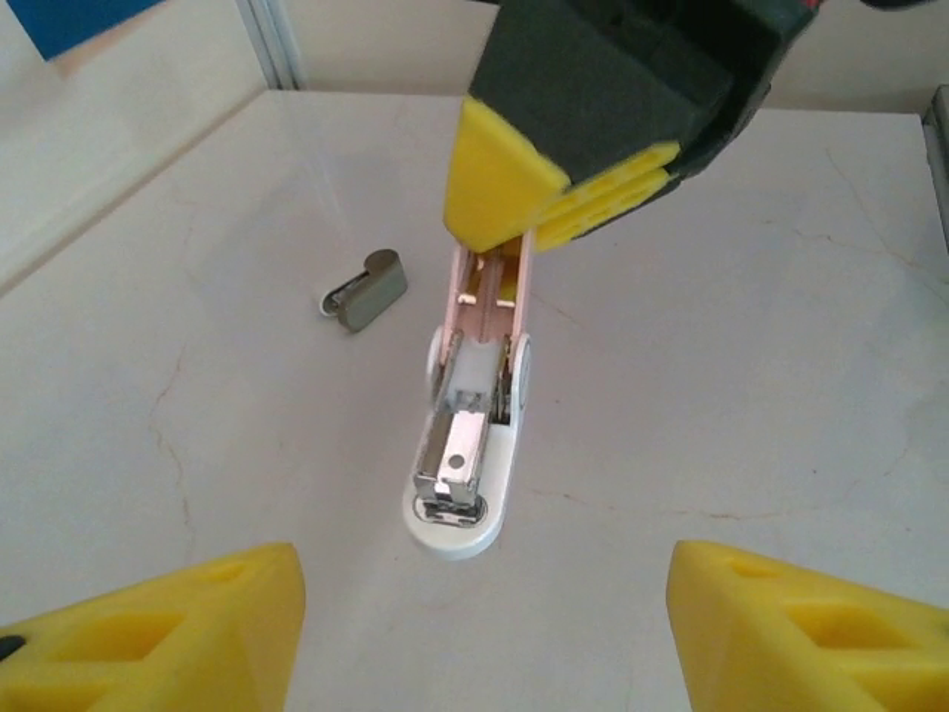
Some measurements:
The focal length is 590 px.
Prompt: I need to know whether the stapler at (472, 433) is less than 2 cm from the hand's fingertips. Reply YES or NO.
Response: NO.

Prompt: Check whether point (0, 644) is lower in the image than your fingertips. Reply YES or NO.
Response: YES.

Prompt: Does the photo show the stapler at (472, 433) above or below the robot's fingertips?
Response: Above.

